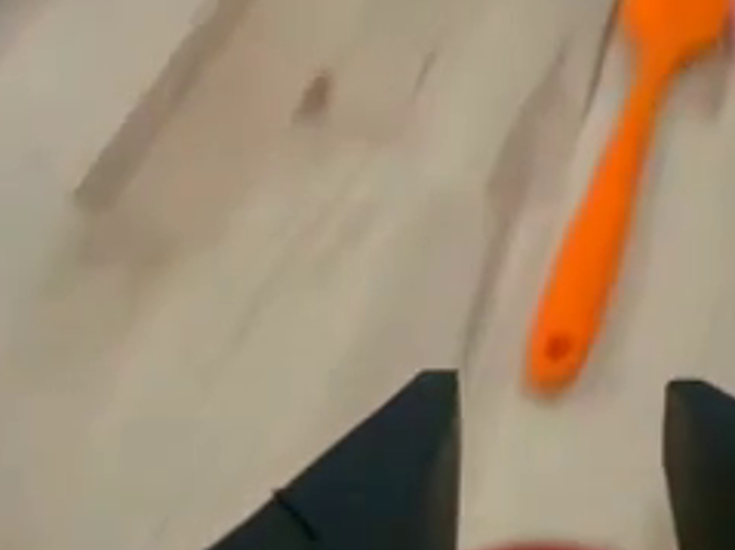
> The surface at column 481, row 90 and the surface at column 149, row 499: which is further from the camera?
the surface at column 481, row 90
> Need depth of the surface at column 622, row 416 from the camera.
around 22.6 cm
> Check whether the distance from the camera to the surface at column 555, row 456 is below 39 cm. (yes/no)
yes
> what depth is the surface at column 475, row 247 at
around 24.8 cm
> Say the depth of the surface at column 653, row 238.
around 25.0 cm
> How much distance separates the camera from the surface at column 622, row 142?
around 26.0 cm
